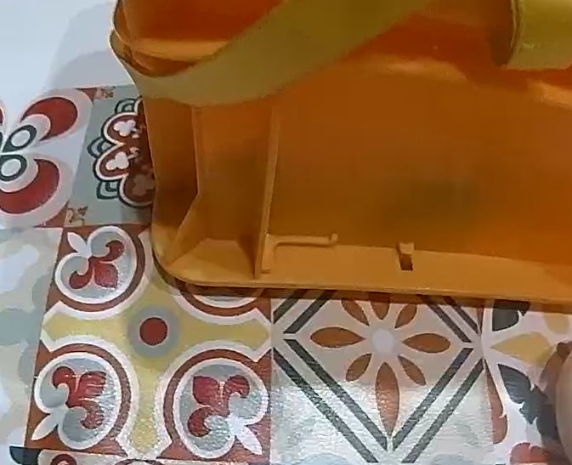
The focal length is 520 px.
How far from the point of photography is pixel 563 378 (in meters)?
0.187

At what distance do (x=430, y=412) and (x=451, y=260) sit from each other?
62 millimetres

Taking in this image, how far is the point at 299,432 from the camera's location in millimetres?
179

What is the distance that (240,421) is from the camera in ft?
0.586

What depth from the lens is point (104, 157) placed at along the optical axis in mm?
245

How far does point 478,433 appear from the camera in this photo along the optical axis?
18.7 centimetres

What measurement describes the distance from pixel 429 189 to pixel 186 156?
86mm

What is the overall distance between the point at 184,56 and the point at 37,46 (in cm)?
24.7

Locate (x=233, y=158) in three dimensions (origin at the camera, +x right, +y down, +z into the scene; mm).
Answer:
(-15, -23, 160)

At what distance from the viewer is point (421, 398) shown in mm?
192

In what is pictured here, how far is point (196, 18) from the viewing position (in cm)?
10.7

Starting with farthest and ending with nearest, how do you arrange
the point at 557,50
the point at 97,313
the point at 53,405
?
1. the point at 97,313
2. the point at 53,405
3. the point at 557,50

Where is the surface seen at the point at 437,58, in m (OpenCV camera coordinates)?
(0.037, -0.043, 0.117)

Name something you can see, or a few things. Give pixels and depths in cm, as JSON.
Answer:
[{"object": "orange plastic bin", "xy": [471, 150], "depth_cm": 15.2}]

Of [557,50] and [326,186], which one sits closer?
[557,50]

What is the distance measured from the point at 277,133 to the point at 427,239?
3.74 inches

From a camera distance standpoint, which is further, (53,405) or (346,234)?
(346,234)

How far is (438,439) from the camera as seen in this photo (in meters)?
0.184
